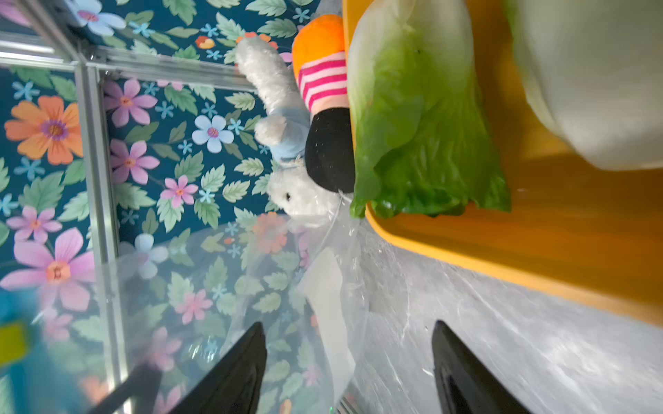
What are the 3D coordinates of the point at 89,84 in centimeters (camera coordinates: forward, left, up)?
(44.2, 48.3, 20.9)

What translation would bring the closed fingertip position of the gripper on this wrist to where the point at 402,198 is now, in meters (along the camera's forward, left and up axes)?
(0.048, -0.036, 0.053)

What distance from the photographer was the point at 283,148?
0.334m

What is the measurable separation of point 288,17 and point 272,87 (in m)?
0.179

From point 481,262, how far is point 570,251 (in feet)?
0.133

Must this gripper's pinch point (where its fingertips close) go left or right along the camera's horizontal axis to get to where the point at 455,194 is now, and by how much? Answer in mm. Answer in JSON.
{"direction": "right", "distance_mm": 64}

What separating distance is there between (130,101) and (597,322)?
756 millimetres

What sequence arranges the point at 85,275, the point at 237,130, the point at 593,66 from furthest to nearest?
1. the point at 237,130
2. the point at 85,275
3. the point at 593,66

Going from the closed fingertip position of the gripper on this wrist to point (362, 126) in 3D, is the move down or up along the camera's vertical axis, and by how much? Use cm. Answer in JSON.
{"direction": "up", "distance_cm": 9.4}

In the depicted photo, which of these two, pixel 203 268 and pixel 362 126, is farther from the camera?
pixel 203 268

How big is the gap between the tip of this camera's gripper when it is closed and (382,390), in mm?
352

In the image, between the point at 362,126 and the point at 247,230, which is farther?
the point at 247,230

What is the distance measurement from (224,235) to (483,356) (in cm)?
55.0

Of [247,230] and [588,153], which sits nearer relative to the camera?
[588,153]

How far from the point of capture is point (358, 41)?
0.543ft

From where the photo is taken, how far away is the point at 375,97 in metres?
0.137

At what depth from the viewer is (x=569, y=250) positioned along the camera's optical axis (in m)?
0.118

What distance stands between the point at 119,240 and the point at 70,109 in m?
0.252

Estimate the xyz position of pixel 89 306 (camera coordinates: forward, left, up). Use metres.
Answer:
(0.439, 0.480, -0.186)

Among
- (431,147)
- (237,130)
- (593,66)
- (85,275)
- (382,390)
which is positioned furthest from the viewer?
(237,130)

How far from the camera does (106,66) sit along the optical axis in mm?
457

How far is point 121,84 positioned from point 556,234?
73.4cm

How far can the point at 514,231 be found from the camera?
5.90 inches

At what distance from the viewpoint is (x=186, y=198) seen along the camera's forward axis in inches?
21.01

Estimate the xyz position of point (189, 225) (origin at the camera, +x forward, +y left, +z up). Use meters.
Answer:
(0.533, 0.352, -0.051)

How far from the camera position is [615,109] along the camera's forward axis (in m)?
0.081

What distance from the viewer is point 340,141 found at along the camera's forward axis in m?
0.225
